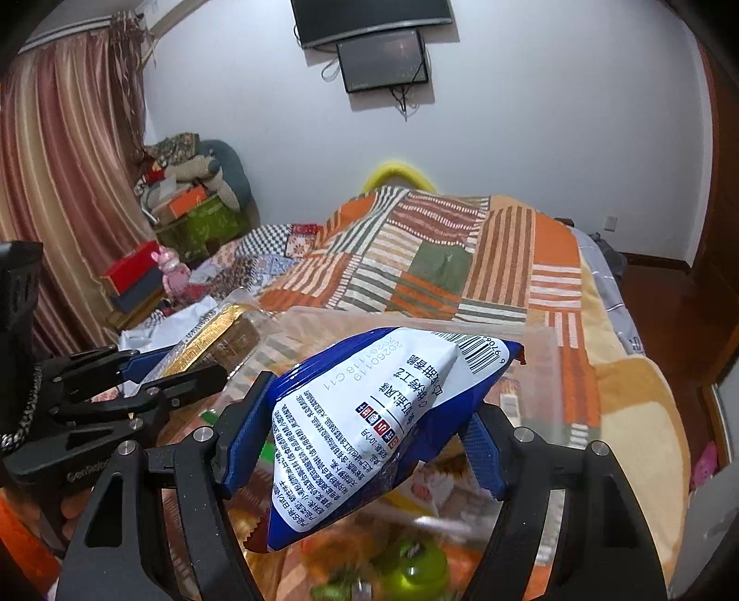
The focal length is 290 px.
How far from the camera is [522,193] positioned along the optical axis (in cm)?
122.1

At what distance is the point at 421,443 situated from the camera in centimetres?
8.7

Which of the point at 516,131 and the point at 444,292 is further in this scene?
the point at 516,131

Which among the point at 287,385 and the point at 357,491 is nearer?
the point at 357,491

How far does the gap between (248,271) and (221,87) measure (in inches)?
49.98

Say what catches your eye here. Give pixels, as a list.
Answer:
- clear plastic bin [549,370]

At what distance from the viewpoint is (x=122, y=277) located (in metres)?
0.798

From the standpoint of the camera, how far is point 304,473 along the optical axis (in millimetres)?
71

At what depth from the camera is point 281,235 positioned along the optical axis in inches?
38.84

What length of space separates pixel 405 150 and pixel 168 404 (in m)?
1.449

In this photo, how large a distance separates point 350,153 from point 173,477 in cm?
153.1

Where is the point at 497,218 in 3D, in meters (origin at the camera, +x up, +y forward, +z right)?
(0.192, 0.551, 0.296)

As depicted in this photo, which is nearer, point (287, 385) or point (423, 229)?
point (287, 385)

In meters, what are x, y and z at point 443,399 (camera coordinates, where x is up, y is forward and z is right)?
(-0.029, 0.084, 0.026)

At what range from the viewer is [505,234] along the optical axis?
529mm

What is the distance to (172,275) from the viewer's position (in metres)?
0.899

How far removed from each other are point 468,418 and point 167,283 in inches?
44.37

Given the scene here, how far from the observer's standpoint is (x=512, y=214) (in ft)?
1.804
